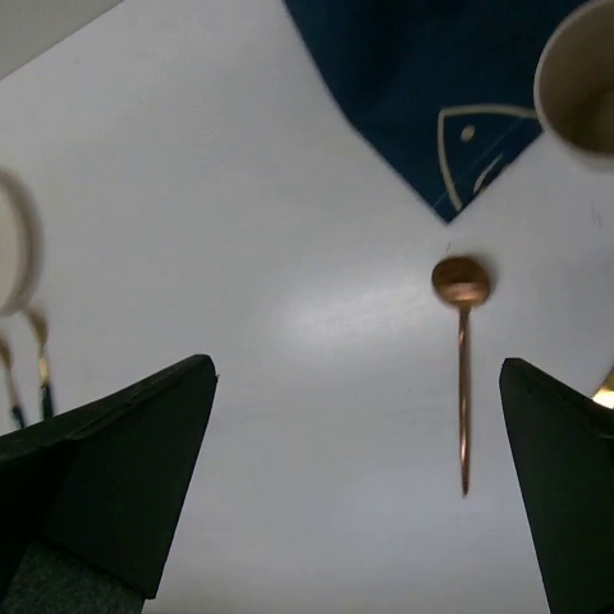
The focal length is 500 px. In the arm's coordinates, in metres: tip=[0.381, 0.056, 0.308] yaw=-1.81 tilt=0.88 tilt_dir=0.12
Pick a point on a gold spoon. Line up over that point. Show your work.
Gold spoon: pixel (461, 282)
Where the gripper would land: (510, 306)
Gap right in the picture ≈ -0.037 m
Gap up in the picture ≈ 0.020 m
Picture right, in the arm's axes = (cos(yaw), sin(yaw)) = (cos(-1.81), sin(-1.81)) = (-0.237, -0.972)
Picture up, in the arm's axes = (-sin(yaw), cos(yaw)) = (0.972, -0.237)
Move = gap right × picture right + gap up × picture up = -0.037 × (-0.237, -0.972) + 0.020 × (0.972, -0.237) = (0.028, 0.031) m
Goal = tip + move = (0.381, 0.056) + (0.028, 0.031) = (0.409, 0.087) m
Length of the move = √(0.028² + 0.031²) = 0.042 m
Lined up before moving (within 0.02 m)? 0.042 ≥ 0.02, so no
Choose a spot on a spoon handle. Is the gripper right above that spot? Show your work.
Spoon handle: pixel (463, 312)
Where the gripper would land: (510, 306)
Gap right in the picture ≈ -0.039 m
Gap up in the picture ≈ -0.006 m
Picture right, in the arm's axes = (cos(yaw), sin(yaw)) = (cos(-1.81), sin(-1.81)) = (-0.237, -0.972)
Picture up, in the arm's axes = (-sin(yaw), cos(yaw)) = (0.972, -0.237)
Move = gap right × picture right + gap up × picture up = -0.039 × (-0.237, -0.972) + (-0.006) × (0.972, -0.237) = (0.003, 0.039) m
Goal = tip + move = (0.381, 0.056) + (0.003, 0.039) = (0.384, 0.095) m
Length of the move = √(0.003² + 0.039²) = 0.039 m
Lined up (within 0.02 m)? 0.039 ≥ 0.02, so no
